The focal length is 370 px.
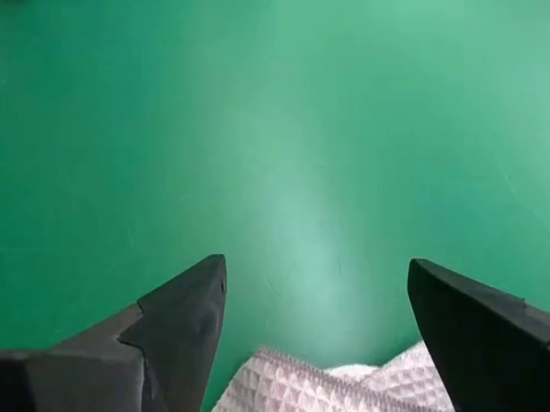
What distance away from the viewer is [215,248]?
243 millimetres

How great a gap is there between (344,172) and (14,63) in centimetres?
25.8

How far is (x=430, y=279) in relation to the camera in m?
0.09

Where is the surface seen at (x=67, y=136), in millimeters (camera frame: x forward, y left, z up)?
(260, 144, 48)

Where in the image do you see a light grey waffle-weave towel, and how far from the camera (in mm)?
(338, 383), 208 mm

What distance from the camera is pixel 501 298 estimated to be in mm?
77

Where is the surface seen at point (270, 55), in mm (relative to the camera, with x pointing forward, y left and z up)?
(314, 3, 127)

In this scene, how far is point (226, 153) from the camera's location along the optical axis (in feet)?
0.89

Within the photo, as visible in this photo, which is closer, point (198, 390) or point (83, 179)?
point (198, 390)

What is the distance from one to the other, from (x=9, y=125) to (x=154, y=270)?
0.478ft

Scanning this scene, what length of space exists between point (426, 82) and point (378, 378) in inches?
9.88

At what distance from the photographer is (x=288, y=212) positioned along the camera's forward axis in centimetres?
26.1

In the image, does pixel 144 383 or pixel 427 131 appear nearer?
pixel 144 383

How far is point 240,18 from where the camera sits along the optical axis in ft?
1.07

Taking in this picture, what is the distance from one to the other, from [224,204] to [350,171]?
9.9 centimetres

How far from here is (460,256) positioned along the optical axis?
26.7 centimetres

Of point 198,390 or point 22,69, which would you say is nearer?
point 198,390

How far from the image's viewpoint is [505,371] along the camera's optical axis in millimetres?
66
